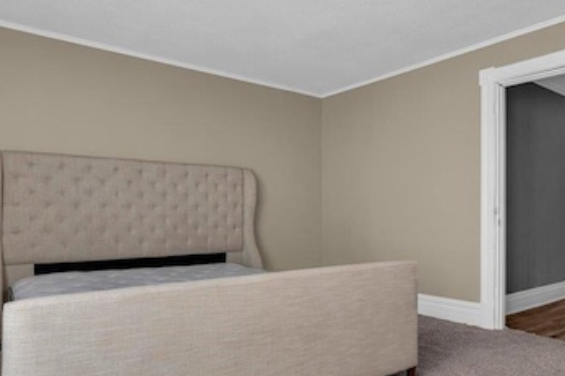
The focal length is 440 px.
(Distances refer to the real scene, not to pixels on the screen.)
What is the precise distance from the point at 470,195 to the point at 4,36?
151 inches

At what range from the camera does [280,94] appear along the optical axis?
4841 millimetres

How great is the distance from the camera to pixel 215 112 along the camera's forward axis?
430cm

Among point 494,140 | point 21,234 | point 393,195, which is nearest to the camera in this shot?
point 21,234

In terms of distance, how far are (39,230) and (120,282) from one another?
0.86m

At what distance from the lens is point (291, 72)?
14.5 ft

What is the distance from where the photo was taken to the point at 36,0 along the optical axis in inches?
114

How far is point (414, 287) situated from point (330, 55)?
7.80 feet

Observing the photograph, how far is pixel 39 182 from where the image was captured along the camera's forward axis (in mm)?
3148

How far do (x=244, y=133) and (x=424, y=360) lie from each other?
273cm

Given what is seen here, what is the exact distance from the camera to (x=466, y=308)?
3.72m

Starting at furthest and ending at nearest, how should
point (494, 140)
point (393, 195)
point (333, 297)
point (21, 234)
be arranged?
point (393, 195)
point (494, 140)
point (21, 234)
point (333, 297)

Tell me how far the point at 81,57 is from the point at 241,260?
222cm

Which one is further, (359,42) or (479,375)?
(359,42)

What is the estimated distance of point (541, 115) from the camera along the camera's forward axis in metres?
4.95

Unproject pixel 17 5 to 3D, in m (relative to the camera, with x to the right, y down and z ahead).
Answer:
(-1.79, -1.22, 2.98)

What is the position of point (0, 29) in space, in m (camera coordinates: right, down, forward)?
(-2.07, -1.15, 3.22)

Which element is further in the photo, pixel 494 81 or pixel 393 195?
pixel 393 195

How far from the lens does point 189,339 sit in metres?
1.55

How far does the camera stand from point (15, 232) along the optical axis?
119 inches

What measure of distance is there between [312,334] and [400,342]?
0.64 m

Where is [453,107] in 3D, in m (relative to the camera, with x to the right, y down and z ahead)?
(1.47, -0.68, 3.90)

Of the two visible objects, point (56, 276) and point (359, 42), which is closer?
point (56, 276)
